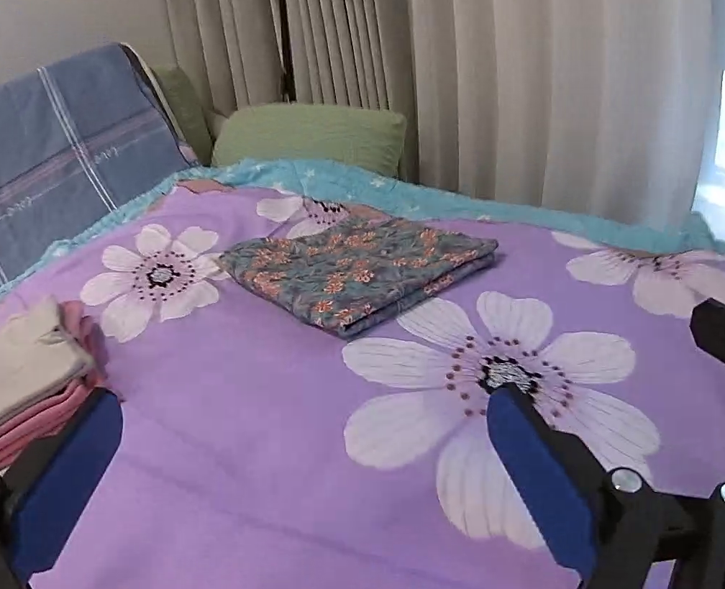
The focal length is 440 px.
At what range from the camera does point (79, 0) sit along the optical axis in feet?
2.993

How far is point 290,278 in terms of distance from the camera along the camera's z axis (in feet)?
1.531

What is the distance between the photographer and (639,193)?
2.486ft

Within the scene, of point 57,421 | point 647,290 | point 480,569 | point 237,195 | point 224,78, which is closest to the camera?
point 480,569

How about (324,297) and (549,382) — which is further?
(324,297)

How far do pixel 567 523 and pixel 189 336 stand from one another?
0.412 metres

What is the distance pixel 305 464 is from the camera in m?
0.272

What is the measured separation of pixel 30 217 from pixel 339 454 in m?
0.878

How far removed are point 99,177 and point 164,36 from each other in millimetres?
702

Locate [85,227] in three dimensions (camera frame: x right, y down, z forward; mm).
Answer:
(-599, -140, 818)

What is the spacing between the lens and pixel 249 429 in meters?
0.306

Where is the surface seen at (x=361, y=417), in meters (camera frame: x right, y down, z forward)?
(0.000, 0.085, 0.300)

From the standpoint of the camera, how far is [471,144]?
37.39 inches

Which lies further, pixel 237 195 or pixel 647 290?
pixel 237 195

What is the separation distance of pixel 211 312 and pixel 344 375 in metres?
0.197

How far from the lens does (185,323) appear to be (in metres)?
0.447

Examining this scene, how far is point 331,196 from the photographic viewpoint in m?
0.740

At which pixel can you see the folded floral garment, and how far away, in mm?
(359,272), 444 mm
